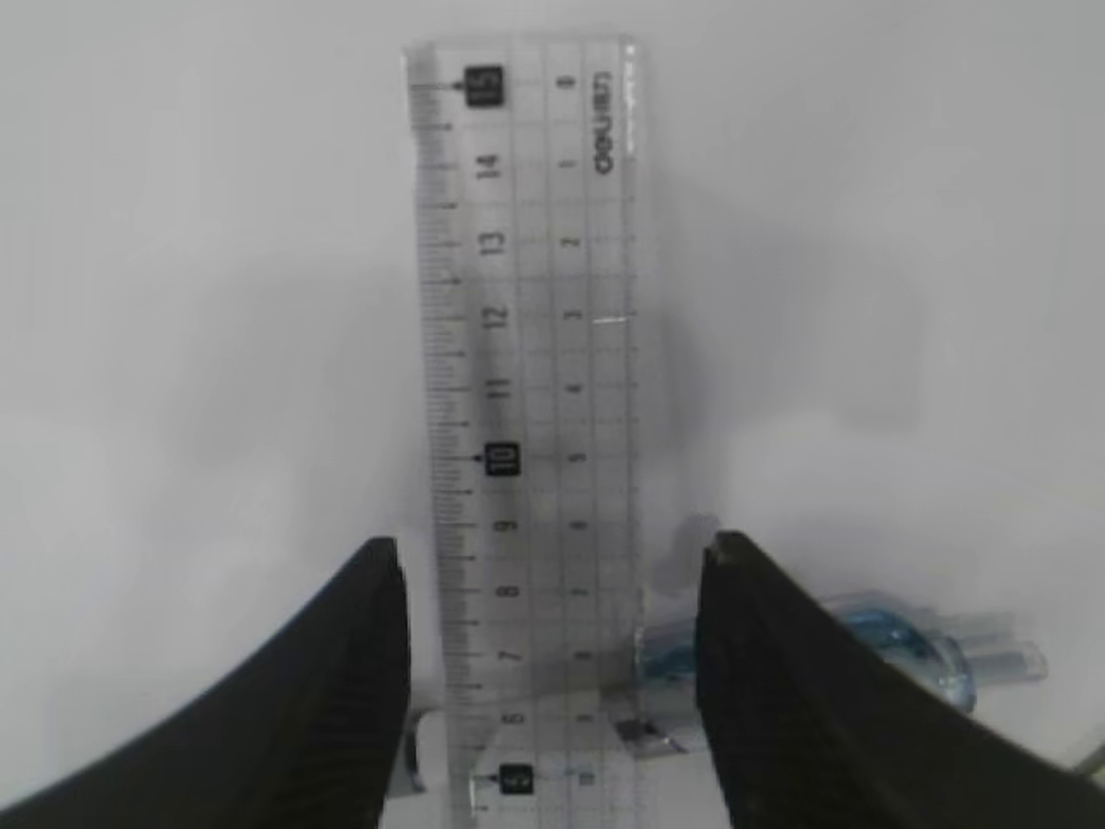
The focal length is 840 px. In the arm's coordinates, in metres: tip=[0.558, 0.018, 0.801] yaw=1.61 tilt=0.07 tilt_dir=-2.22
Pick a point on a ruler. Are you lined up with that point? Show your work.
Ruler: pixel (520, 121)
Going straight down, the gripper lands at: (549, 535)
Error right in the picture ≈ -0.004 m
Error up in the picture ≈ 0.059 m
Picture right, in the arm's axes = (cos(yaw), sin(yaw)) = (cos(1.61), sin(1.61)) = (-0.039, 0.999)
Picture up, in the arm's axes = (-sin(yaw), cos(yaw)) = (-0.999, -0.039)
Move = error right · picture right + error up · picture up = -0.004 · (-0.039, 0.999) + 0.059 · (-0.999, -0.039) = (-0.059, -0.006) m
Goal = tip + move = (0.558, 0.018) + (-0.059, -0.006) = (0.499, 0.012) m
Length of the move = √((-0.059)² + (-0.006)²) = 0.059 m
Lined up (within 0.02 m)? 0.059 ≥ 0.02, so no
